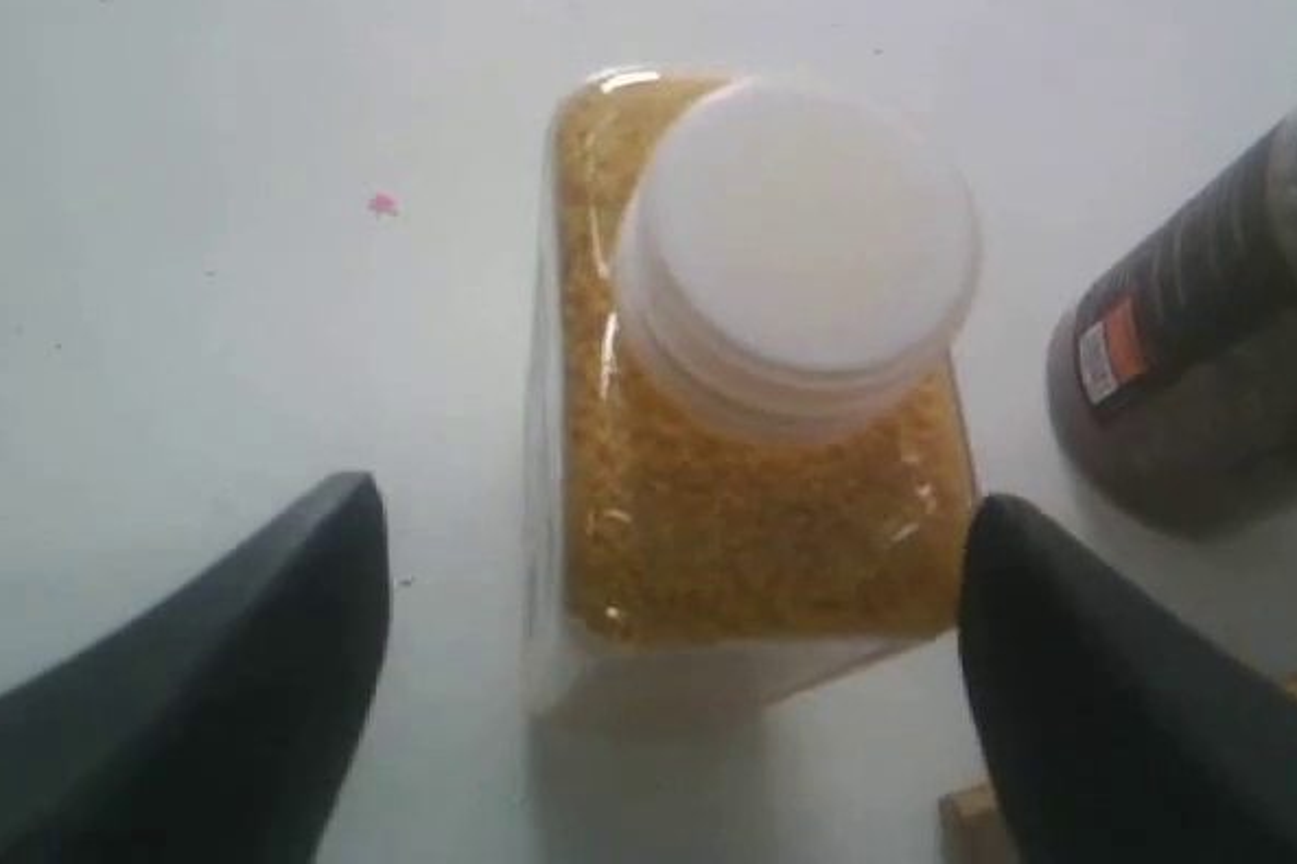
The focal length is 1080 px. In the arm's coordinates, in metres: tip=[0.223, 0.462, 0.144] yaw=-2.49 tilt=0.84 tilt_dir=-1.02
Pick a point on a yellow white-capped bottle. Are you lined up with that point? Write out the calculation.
Yellow white-capped bottle: pixel (749, 471)
Where the gripper would land if lowered straight down: (681, 580)
Offset right in the image ~ 0.007 m
Offset up in the image ~ 0.012 m
Image right, in the arm's axes = (cos(yaw), sin(yaw)) = (cos(-2.49), sin(-2.49)) = (-0.795, -0.606)
Image up, in the arm's axes = (-sin(yaw), cos(yaw)) = (0.606, -0.795)
Move = offset right * image right + offset up * image up = 0.007 * (-0.795, -0.606) + 0.012 * (0.606, -0.795) = (0.002, -0.014) m
New position = tip + move = (0.223, 0.462) + (0.002, -0.014) = (0.225, 0.448) m
Distance to move = sqrt(0.002**2 + (-0.014)**2) = 0.014 m
Lined up (within 0.02 m)? 0.014 < 0.02, so yes
